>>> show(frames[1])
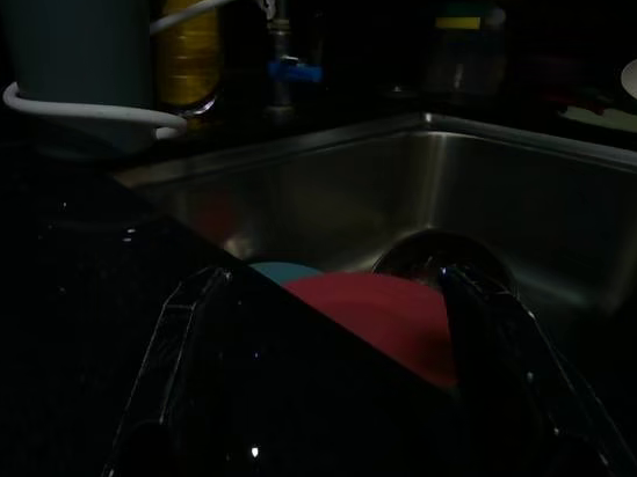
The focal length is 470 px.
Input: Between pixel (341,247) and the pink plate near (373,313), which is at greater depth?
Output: pixel (341,247)
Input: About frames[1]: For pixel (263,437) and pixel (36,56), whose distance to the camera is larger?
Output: pixel (36,56)
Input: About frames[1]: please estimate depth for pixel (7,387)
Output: approximately 157 millimeters
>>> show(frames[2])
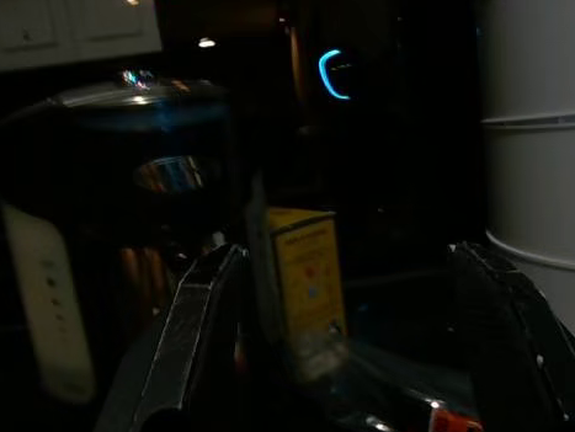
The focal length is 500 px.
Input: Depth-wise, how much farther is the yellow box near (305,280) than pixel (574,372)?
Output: approximately 398 millimeters
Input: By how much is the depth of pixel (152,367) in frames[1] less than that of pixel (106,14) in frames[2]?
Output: 415 millimeters
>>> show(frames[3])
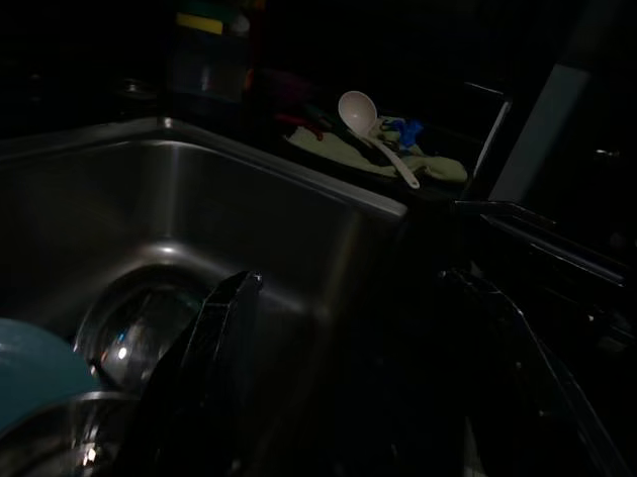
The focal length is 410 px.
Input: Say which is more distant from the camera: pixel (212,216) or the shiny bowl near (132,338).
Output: pixel (212,216)
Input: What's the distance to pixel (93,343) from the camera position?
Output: approximately 434 millimeters
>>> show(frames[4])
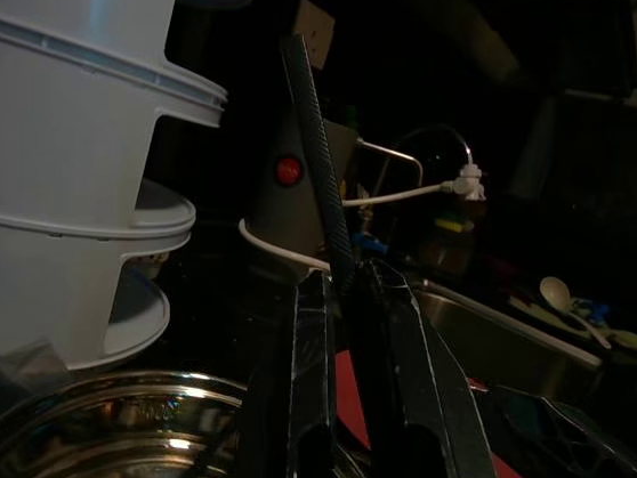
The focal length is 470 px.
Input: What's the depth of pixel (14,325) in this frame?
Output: approximately 289 millimeters
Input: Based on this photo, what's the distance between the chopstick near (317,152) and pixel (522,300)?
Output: approximately 1109 millimeters
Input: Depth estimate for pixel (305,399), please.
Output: approximately 70 millimeters
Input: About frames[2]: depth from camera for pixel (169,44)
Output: approximately 502 millimeters
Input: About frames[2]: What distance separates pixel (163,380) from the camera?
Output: approximately 71 millimeters
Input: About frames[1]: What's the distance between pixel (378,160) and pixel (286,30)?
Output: approximately 208 millimeters
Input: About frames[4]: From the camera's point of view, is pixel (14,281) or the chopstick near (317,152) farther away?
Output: pixel (14,281)
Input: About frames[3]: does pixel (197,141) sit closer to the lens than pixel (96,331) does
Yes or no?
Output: no
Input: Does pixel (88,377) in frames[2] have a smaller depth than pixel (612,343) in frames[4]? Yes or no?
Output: yes
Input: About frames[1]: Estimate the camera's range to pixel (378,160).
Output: approximately 641 millimeters
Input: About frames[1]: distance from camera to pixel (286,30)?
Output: approximately 534 millimeters
